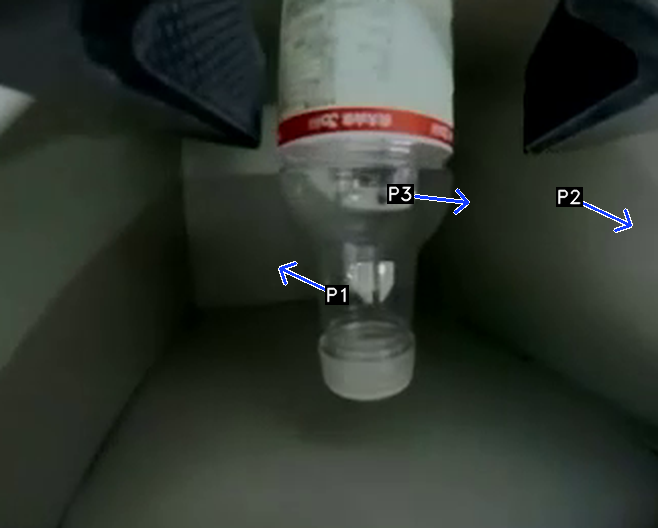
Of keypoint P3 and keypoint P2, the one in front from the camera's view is keypoint P2.
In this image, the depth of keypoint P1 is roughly 375 millimeters.
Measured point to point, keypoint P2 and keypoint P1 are 339 millimeters apart.
